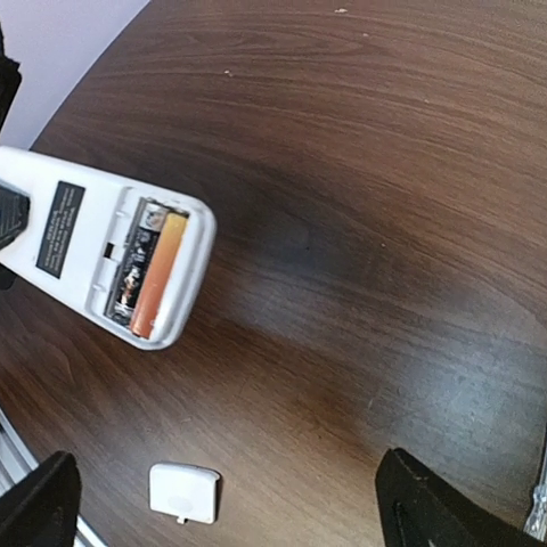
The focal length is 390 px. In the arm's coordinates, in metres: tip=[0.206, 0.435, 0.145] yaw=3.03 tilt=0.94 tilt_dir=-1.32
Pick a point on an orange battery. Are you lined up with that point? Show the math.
Orange battery: pixel (176, 225)
Where the gripper would land if lowered vertically: (331, 453)
Offset right in the image ≈ -0.015 m
Offset up in the image ≈ 0.078 m
Image right, in the arm's axes = (cos(yaw), sin(yaw)) = (cos(3.03), sin(3.03)) = (-0.994, 0.111)
Image up, in the arm's axes = (-sin(yaw), cos(yaw)) = (-0.111, -0.994)
Move = offset right × image right + offset up × image up = -0.015 × (-0.994, 0.111) + 0.078 × (-0.111, -0.994) = (0.006, -0.079) m
New position = tip + move = (0.206, 0.435) + (0.006, -0.079) = (0.212, 0.356) m
Length of the move = √(0.006² + (-0.079)²) = 0.079 m
Lined up (within 0.02 m)? 0.079 ≥ 0.02, so no
